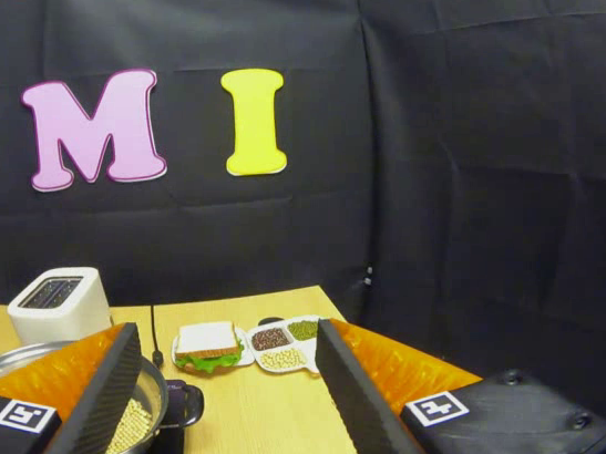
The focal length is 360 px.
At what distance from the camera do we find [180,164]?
2.780 ft

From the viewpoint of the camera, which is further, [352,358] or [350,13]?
[350,13]

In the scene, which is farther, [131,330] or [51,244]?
[51,244]

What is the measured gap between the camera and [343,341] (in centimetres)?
13.3

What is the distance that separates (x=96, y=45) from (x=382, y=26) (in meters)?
0.800

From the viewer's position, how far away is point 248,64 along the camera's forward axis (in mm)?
840

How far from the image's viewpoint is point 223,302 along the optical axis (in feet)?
2.582

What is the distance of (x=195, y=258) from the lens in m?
0.931

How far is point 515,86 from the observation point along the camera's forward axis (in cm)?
62.4

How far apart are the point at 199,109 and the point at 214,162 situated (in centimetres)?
16.0

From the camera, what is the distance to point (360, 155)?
102.7 centimetres

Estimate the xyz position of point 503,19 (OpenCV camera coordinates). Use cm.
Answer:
(49.2, -48.0, 57.9)

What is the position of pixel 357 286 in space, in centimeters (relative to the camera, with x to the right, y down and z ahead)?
(18.1, 22.0, 114.9)

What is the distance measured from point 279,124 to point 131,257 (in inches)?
22.32

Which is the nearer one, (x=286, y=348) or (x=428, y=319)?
(x=286, y=348)

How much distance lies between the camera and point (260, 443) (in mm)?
389

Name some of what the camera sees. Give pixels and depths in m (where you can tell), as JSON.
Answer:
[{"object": "sandwich plate", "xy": [205, 347], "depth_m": 0.544}, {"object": "steel pot", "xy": [158, 410]}]

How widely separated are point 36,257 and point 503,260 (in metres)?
1.185
